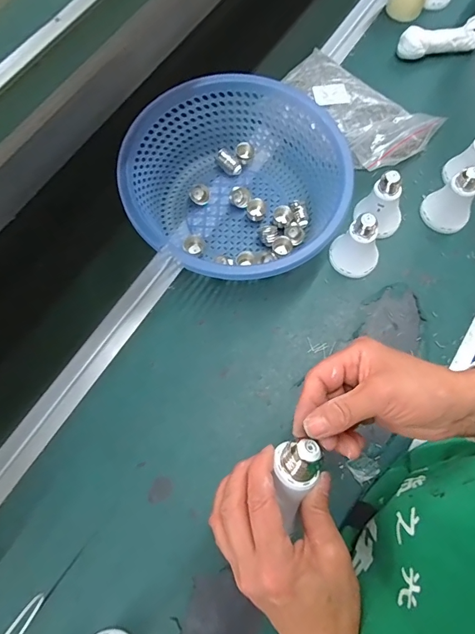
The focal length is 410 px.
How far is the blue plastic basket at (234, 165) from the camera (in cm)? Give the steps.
Opposite edges: (117, 177), (354, 177)
True size ~ 31.3 cm
Apparent size = 354 - 117 = 237 px
Depth = focal length * true size / apparent size = 410 * 31.3 / 237 = 54.1 cm
